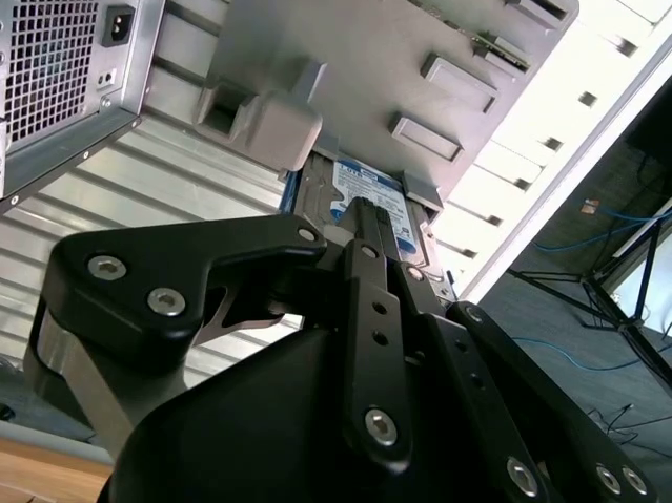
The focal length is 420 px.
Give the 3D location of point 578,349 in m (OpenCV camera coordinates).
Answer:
(0.924, 0.372, 1.573)

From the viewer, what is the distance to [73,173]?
0.361 m

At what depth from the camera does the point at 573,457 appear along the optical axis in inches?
3.21

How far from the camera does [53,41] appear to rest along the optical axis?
20.6cm

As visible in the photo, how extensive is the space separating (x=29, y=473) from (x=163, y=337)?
1.042 m

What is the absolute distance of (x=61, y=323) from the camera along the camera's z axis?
2.92 inches

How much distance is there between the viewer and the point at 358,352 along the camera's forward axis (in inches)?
3.03

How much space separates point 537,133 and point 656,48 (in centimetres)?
9.3

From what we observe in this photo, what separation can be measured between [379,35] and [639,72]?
0.653 ft

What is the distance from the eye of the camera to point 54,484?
33.09 inches

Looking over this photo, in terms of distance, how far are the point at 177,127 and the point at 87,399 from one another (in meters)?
0.305

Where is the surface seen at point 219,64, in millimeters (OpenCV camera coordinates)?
(-86, -139, 305)

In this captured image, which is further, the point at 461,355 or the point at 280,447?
the point at 461,355

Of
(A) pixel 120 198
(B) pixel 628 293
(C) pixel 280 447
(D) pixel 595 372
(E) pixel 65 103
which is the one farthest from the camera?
(D) pixel 595 372

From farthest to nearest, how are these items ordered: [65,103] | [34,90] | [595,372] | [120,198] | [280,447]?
1. [595,372]
2. [120,198]
3. [65,103]
4. [34,90]
5. [280,447]

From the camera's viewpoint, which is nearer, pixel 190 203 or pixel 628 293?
pixel 190 203

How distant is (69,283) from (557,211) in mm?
1404

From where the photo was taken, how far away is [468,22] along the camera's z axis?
0.285 metres

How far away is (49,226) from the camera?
0.390 meters

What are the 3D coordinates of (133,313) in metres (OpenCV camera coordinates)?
(-0.034, 0.010, 0.069)

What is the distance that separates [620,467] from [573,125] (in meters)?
0.316

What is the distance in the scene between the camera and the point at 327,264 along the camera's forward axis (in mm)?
120
